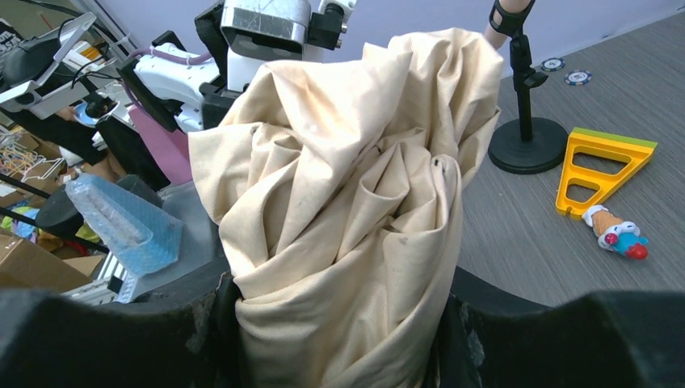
- How much deeper does pixel (82, 208) sit in the image than the wad @ (347, 186)? Tell me briefly.
- Something like 51.9 cm.
- what is distance of pixel (165, 111) to the camera
Tell me briefly.
- Somewhere near 50.9 cm.
- Give me the depth of pixel (192, 216). Tell me briefly.
- Pixel (192, 216) sits about 77.1 cm away.
- How far away does pixel (533, 239) sit from the point where this was shot? Tell me briefly.
- 45.3 cm, roughly.
- Measure how far the wad @ (347, 186) and pixel (165, 111) are from each other. Tell me briefly.
- It comes to 52.0 cm.
- Depth of pixel (401, 185) from the viewer? Tell me briefly.
- Around 7.6 cm.
- I need to know if pixel (648, 141) is closer than 90 cm to the camera.
- Yes.
